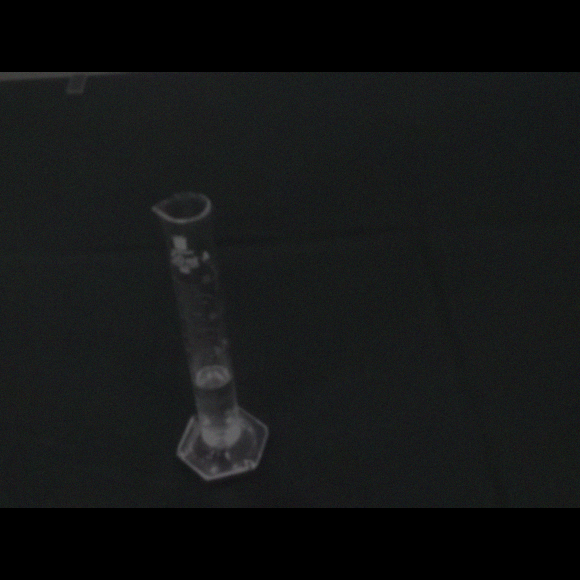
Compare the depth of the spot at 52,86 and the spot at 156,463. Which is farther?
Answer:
The spot at 52,86
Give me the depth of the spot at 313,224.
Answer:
767 mm
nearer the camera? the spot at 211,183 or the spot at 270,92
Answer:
The spot at 211,183
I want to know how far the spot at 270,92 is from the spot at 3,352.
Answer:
444 mm
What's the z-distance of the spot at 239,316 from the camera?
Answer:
679 mm
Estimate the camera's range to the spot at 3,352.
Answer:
660 mm
